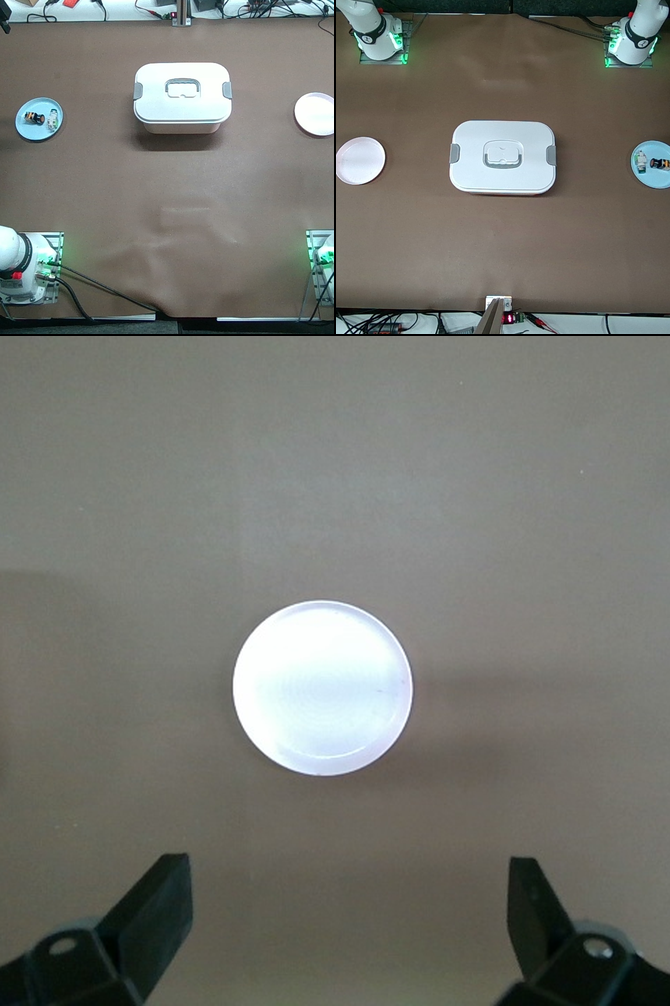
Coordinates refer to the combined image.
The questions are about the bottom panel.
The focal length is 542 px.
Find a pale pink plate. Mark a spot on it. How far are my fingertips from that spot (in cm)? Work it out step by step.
Where the fingertips would meet: pixel (355, 869), depth ≈ 16.4 cm
Pale pink plate: pixel (323, 688), depth ≈ 57.5 cm
Forward = object depth - fingertip depth = 57.5 - 16.4 = 41.1 cm
Right of the fingertips ≈ -6.2 cm
Down from the fingertips ≈ -4.4 cm
Straight-line distance = √(forward² + right² + down²) = √(41.1² + (-6.2)² + (-4.4)²) = 41.8 cm
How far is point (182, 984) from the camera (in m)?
0.633
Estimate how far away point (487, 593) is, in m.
0.565
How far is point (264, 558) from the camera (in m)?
0.553
